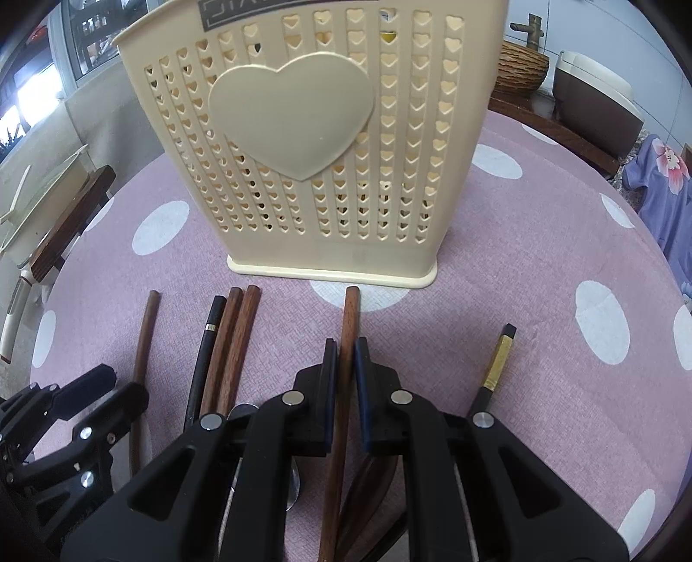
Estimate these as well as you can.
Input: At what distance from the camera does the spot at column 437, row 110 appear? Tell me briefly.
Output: Somewhere near 6.7 cm.
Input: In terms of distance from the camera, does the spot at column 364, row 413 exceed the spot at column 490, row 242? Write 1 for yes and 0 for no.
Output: 0
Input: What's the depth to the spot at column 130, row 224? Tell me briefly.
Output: The depth is 21.5 cm.
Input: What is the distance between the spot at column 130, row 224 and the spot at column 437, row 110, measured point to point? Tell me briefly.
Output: Around 30.1 cm, point to point.
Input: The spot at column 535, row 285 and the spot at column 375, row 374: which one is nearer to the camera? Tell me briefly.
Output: The spot at column 375, row 374, by the look of it.
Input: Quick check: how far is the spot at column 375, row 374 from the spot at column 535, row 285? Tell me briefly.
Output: That's roughly 13.0 cm.
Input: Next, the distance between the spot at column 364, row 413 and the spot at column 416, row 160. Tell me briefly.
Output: Looks like 8.7 cm.
